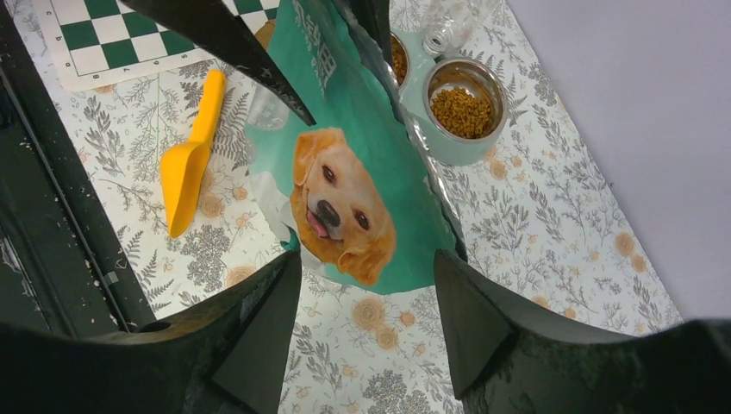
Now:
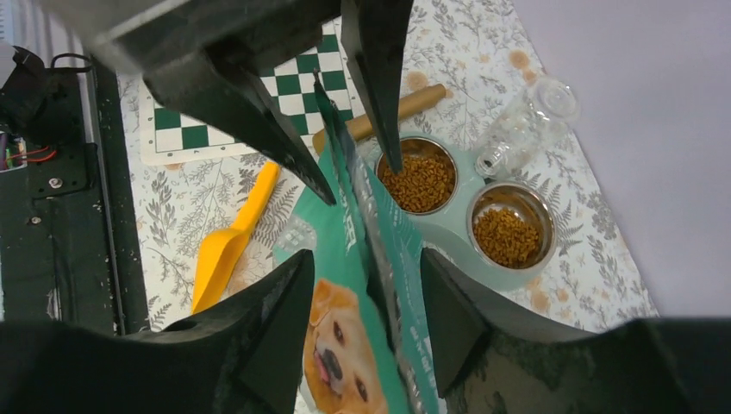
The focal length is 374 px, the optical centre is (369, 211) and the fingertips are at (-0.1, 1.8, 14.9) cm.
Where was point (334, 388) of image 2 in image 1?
[334, 237]
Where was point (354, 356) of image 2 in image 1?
[349, 188]
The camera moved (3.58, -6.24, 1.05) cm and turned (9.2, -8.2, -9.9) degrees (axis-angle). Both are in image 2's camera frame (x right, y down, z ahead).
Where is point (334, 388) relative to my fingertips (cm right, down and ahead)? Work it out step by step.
In image 1: (334, 237)
Lens distortion: small
Corrected for the turn = (334, 237) rotated by (-9.2, 8.2, 9.9) degrees = (378, 296)
Parallax in y = 296 - 388 = -92 px
Pixels from centre = 296 - 211 = 85 px
Depth = (focal length · move down - pixels from centre · move ahead) / parallax = (374 · (-6.24) - 85 · 1.05) / (-92) = (-2333.76 - 89.25) / (-92) = -2423.01 / (-92) = 26.3 cm
Right of the camera ≈ -2.4 cm
Down from the camera ≈ 12.6 cm
From the fingertips = (right, down, depth) - fingertips = (-2.4, 12.6, 26.3) - (-0.1, 1.8, 14.9) = (-2.3, 10.8, 11.4) cm
Between the fingers? no
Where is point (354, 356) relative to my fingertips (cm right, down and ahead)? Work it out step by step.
In image 1: (349, 188)
Lens distortion: small
Corrected for the turn = (349, 188) rotated by (-9.2, 8.2, 9.9) degrees = (402, 250)
Parallax in y = 250 - 356 = -106 px
Pixels from centre = 250 - 211 = 39 px
Depth = (focal length · move down - pixels from centre · move ahead) / parallax = (374 · (-6.24) - 39 · 1.05) / (-106) = (-2333.76 - 40.95) / (-106) = -2374.71 / (-106) = 22.4 cm
Right of the camera = (x - centre x) · depth / focal length = (354 - 369) · 22.4 / 374 = -0.9 cm
Down from the camera = (y - centre y) · depth / focal length = (356 - 211) · 22.4 / 374 = 8.7 cm
From the fingertips = (right, down, depth) - fingertips = (-0.9, 8.7, 22.4) - (-0.1, 1.8, 14.9) = (-0.8, 6.9, 7.5) cm
Between the fingers? no
